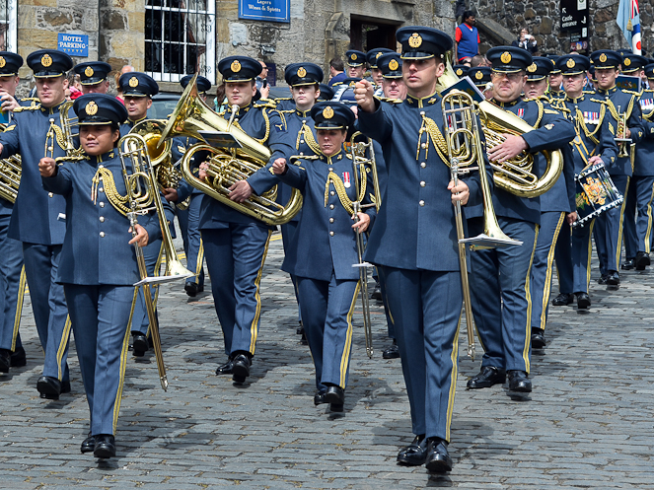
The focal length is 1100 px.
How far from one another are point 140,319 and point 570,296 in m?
4.35

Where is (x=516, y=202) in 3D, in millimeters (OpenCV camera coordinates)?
(1292, -289, 7502)

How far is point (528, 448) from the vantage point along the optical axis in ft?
19.8

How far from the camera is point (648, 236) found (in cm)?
1298

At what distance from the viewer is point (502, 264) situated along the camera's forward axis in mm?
7526

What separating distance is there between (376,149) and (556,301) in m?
3.94

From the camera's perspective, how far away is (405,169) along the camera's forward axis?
576 centimetres

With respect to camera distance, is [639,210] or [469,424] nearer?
[469,424]

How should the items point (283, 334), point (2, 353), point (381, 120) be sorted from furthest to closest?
point (283, 334), point (2, 353), point (381, 120)

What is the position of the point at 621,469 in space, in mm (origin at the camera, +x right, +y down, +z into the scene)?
(1505, 1148, 5605)

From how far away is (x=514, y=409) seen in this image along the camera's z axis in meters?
6.91

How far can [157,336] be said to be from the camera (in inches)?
247

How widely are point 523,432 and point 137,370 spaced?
10.6ft

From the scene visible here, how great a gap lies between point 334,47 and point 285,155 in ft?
47.2

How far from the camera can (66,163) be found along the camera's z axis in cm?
627

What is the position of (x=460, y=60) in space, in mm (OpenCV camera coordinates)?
(2726, -3776, 22518)

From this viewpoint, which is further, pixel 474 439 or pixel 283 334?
pixel 283 334

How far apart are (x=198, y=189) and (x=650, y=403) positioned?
11.4 ft

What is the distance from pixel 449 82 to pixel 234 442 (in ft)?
7.70

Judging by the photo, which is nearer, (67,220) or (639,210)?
(67,220)

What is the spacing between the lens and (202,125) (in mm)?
7662

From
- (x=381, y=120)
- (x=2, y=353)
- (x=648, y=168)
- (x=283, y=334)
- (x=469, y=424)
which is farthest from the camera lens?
(x=648, y=168)

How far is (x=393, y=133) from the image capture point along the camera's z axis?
5770 millimetres
